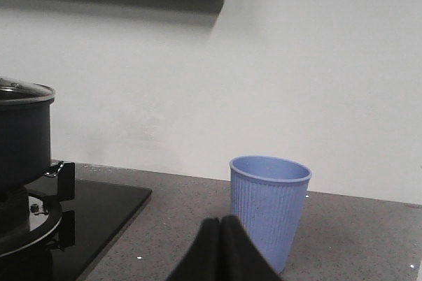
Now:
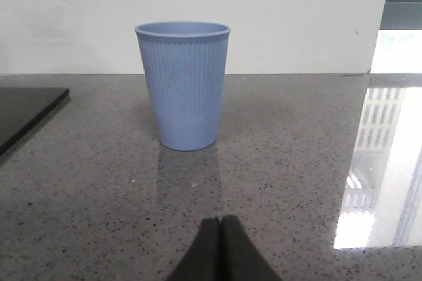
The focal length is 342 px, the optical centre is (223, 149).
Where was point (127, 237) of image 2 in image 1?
out of view
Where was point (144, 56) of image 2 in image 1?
[235, 188]
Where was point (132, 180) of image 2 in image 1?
out of view
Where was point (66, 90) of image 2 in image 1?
[150, 192]
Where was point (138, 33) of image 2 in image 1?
[233, 170]
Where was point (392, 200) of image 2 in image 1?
out of view
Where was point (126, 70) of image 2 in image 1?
[199, 174]
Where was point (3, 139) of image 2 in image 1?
[100, 239]
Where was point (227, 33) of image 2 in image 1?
[309, 179]
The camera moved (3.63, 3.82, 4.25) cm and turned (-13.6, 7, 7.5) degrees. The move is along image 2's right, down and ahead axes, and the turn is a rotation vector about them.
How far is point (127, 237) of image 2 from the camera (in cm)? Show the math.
In image 1: out of view, so can't triangulate
Estimated depth ≈ 21.7 cm
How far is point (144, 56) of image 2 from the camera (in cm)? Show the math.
In image 1: (235, 188)
Lens distortion: small
With the camera's turn undone = (235, 188) rotated by (13.6, -7, -7.5) degrees = (193, 107)
Parallax in y = 107 - 56 = 51 px
Pixels from centre = 107 - 149 = -42 px
Depth = (focal length × move down - pixels from centre × move ahead) / parallax = (342 × 3.82 - (-42) × 4.25) / 51 = (1306.44 - (-178.5)) / 51 = 1484.94 / 51 = 29.1 cm
